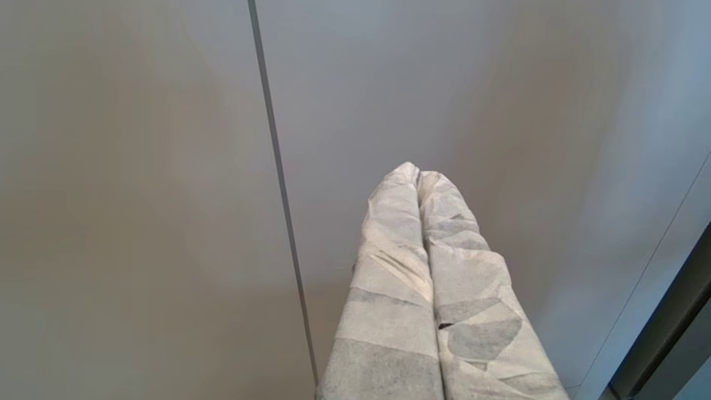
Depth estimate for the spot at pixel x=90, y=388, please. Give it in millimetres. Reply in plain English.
The spot at pixel x=90, y=388 sits 555mm from the camera.

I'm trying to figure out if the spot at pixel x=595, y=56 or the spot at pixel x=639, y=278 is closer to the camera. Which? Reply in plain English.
Of the spot at pixel x=595, y=56 and the spot at pixel x=639, y=278, the one in front from the camera's view is the spot at pixel x=595, y=56.

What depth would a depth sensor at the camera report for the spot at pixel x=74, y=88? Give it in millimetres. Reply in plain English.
Seen from the camera, the spot at pixel x=74, y=88 lies at a depth of 336mm.

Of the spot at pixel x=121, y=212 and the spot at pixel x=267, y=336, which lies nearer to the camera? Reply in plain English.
Looking at the spot at pixel x=121, y=212 and the spot at pixel x=267, y=336, what sits nearer the lens is the spot at pixel x=121, y=212.

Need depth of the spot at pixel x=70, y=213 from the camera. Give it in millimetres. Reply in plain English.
The camera sees the spot at pixel x=70, y=213 at a depth of 399mm.

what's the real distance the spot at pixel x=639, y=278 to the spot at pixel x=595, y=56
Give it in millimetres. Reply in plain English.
Between the spot at pixel x=639, y=278 and the spot at pixel x=595, y=56, the distance is 385mm.

